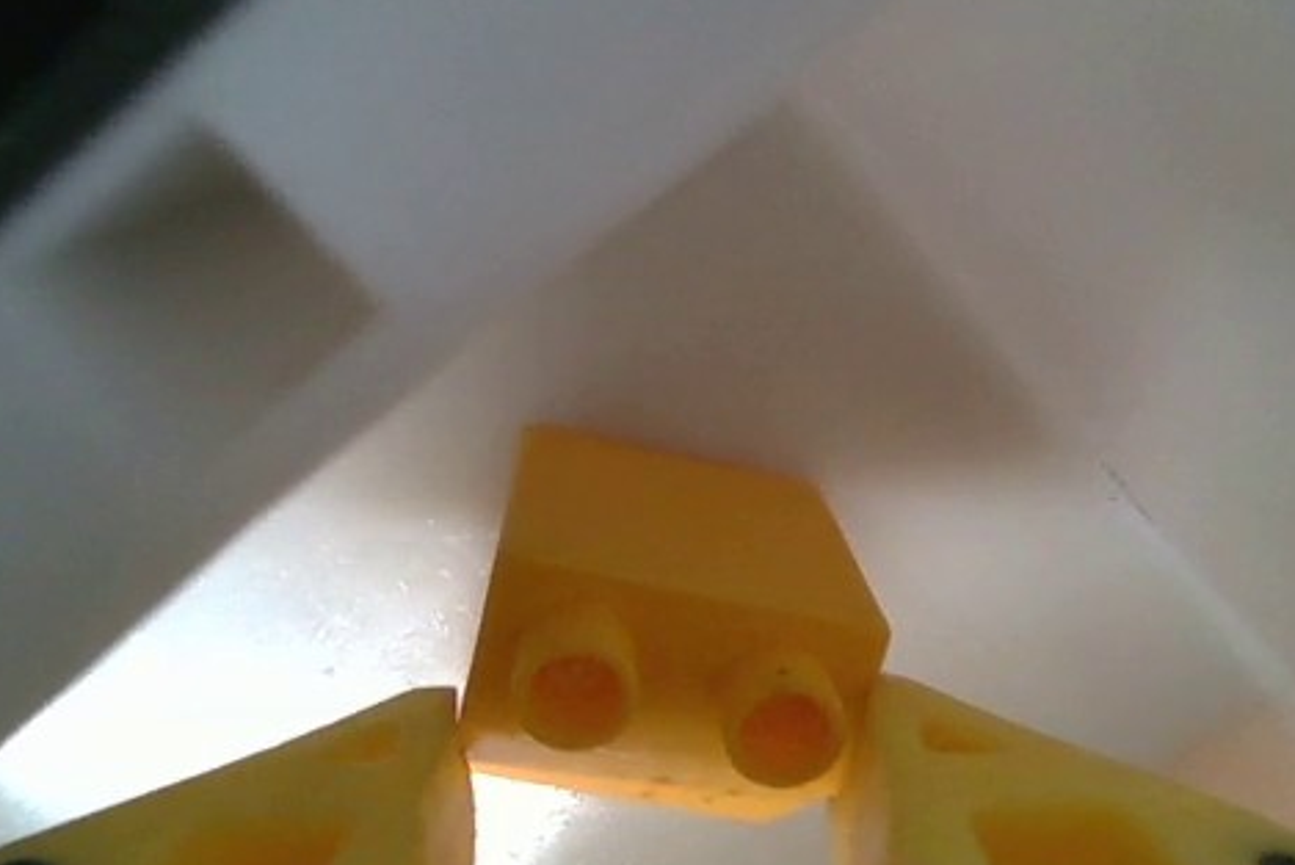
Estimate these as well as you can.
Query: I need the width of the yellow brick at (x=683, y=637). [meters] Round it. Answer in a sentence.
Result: Edge to edge, the yellow brick at (x=683, y=637) spans 0.03m.
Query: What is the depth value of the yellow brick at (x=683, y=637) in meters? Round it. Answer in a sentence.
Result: Along the camera's viewing axis, the yellow brick at (x=683, y=637) is 0.08m out.
